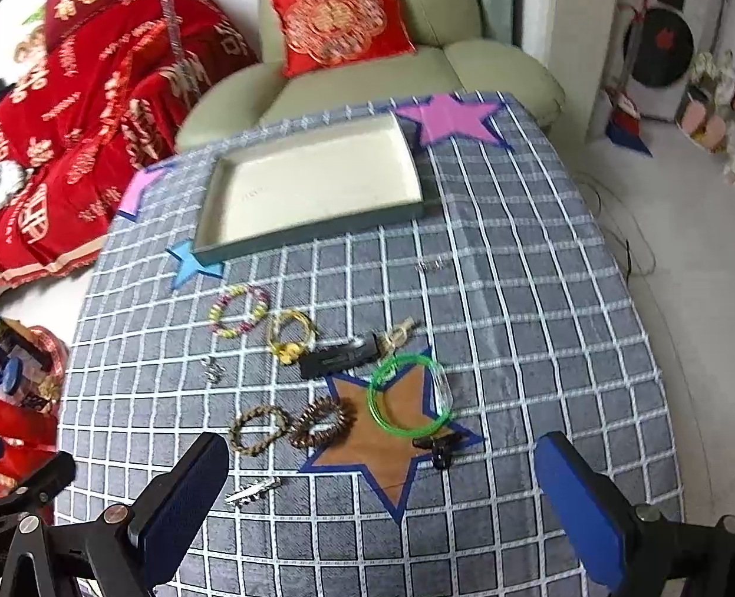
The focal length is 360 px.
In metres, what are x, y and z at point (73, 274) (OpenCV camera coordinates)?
(-1.483, -0.162, 1.382)

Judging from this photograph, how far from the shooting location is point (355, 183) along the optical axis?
47.0cm

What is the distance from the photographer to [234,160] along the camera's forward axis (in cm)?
53.5

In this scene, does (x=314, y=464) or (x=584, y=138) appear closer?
(x=314, y=464)

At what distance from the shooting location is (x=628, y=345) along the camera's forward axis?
0.30 metres

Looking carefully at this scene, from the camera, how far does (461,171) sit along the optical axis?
461 mm

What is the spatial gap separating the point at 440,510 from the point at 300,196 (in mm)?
408

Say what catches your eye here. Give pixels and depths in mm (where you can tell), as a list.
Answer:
- pastel bead bracelet (240,311)
- silver clip (251,491): 288 mm
- green bangle (408,396)
- black hair clip (340,356): 346 mm
- empty shallow tray (319,226): 410 mm
- yellow bracelet (290,335)

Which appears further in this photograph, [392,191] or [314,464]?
[392,191]

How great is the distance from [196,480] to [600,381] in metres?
0.34

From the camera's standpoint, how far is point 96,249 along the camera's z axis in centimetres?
121.8

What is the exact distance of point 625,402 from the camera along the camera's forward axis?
274 millimetres

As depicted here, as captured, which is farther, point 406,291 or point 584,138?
point 584,138

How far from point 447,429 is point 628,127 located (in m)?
1.64

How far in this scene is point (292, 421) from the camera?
1.056 feet

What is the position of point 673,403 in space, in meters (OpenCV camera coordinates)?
(0.872, 0.276, 0.723)

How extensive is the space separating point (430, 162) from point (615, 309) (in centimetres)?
30.7

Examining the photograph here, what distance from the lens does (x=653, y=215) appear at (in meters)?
1.05
